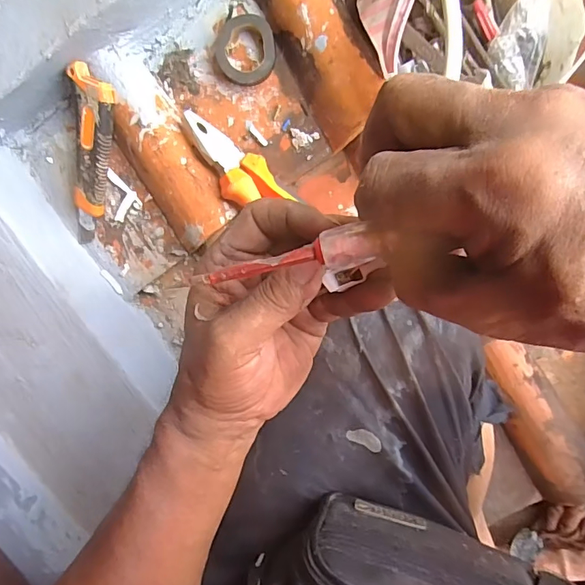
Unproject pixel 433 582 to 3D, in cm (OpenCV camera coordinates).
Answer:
(7.7, 15.8, 25.1)

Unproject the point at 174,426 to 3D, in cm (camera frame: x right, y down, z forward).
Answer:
(-6.9, 7.8, 26.2)

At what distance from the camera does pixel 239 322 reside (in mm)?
222

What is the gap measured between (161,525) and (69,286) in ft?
0.822

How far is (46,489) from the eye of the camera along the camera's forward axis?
43.2 centimetres

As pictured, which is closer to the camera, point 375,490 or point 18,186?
point 375,490

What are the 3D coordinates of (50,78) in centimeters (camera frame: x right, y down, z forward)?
(-21.2, -18.7, 38.2)

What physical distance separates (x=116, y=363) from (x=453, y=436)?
30.1 centimetres

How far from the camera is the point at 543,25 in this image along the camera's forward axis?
0.348 meters

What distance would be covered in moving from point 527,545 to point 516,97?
0.338 metres

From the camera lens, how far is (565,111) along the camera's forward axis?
136 millimetres

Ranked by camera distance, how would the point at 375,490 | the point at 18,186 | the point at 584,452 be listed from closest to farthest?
the point at 375,490
the point at 18,186
the point at 584,452

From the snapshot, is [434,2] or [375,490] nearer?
[375,490]

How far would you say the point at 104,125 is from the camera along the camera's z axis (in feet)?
1.316

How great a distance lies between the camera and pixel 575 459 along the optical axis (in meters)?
0.498

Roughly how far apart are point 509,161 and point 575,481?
1.686ft

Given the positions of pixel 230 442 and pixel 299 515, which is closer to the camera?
pixel 230 442

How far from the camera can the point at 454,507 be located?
33.4 cm

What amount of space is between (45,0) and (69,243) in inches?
8.32

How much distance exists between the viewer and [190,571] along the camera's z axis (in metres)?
0.280

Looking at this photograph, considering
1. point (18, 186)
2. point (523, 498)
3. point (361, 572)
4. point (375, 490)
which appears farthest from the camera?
point (523, 498)

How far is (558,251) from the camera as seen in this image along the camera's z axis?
13.2cm

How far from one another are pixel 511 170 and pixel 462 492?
1.029 feet
